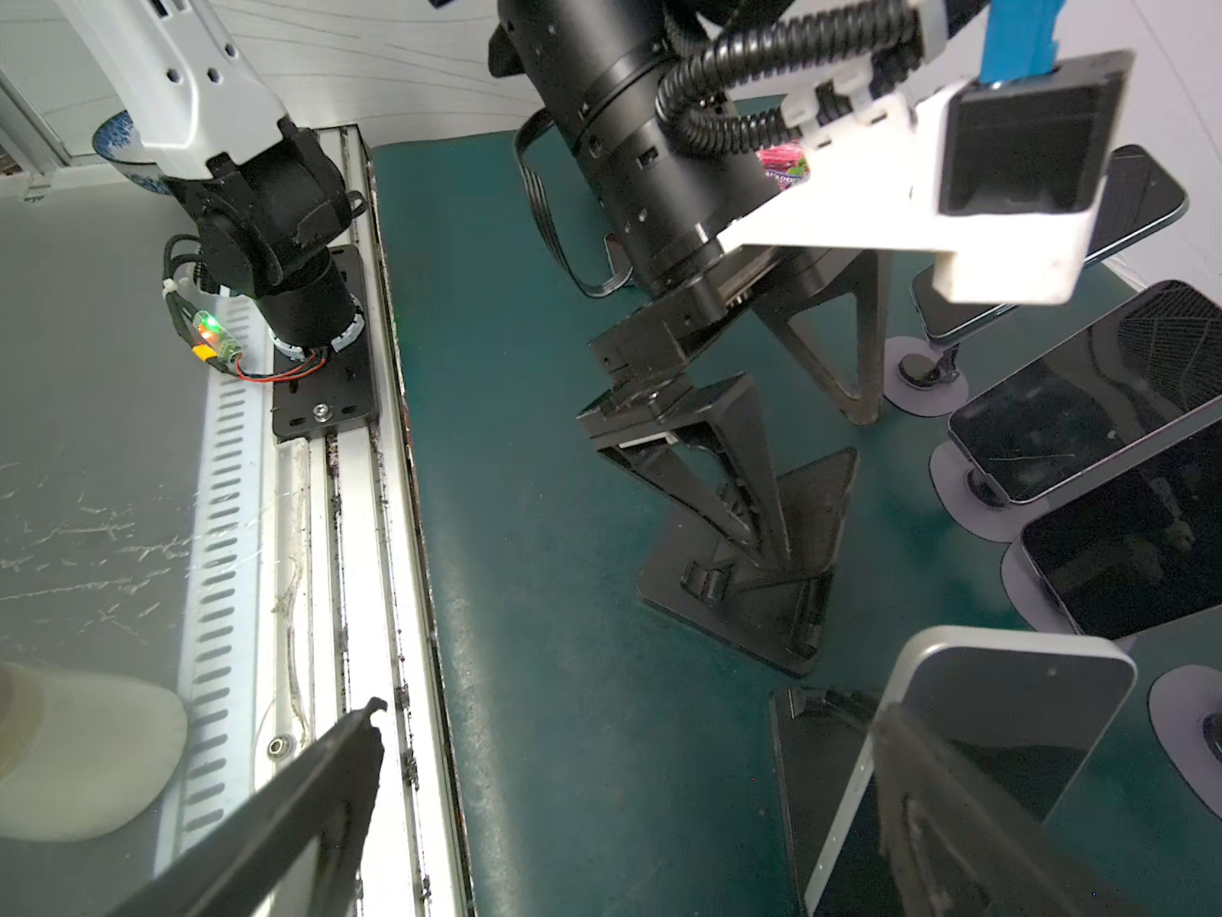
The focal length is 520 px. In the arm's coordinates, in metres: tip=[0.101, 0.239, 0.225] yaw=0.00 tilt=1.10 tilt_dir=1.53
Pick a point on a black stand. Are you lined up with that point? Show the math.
Black stand: at (324, 403)
Spot straight below the gripper: (596, 806)
Offset right in the picture ≈ -0.209 m
Offset up in the picture ≈ 0.237 m
Picture right, in the arm's axes = (cos(yaw), sin(yaw)) = (cos(0.00), sin(0.00)) = (1.000, 0.000)
Picture up, in the arm's axes = (-sin(yaw), cos(yaw)) = (0.000, 1.000)
Move = offset right × picture right + offset up × picture up = -0.209 × (1.000, 0.000) + 0.237 × (0.000, 1.000) = (-0.209, 0.237) m
Goal = tip + move = (0.101, 0.239) + (-0.209, 0.237) = (-0.108, 0.476) m
Length of the move = √((-0.209)² + 0.237²) = 0.316 m
Lined up (within 0.02 m)? 0.316 ≥ 0.02, so no
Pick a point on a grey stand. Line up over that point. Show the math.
Grey stand: at (1200, 698)
Spot straight below the gripper: (596, 806)
Offset right in the picture ≈ 0.367 m
Offset up in the picture ≈ 0.046 m
Picture right, in the arm's axes = (cos(yaw), sin(yaw)) = (cos(0.00), sin(0.00)) = (1.000, 0.000)
Picture up, in the arm's axes = (-sin(yaw), cos(yaw)) = (0.000, 1.000)
Move = offset right × picture right + offset up × picture up = 0.367 × (1.000, 0.000) + 0.046 × (0.000, 1.000) = (0.367, 0.046) m
Goal = tip + move = (0.101, 0.239) + (0.367, 0.046) = (0.468, 0.285) m
Length of the move = √(0.367² + 0.046²) = 0.370 m
Lined up before moving (within 0.02 m)? 0.370 ≥ 0.02, so no
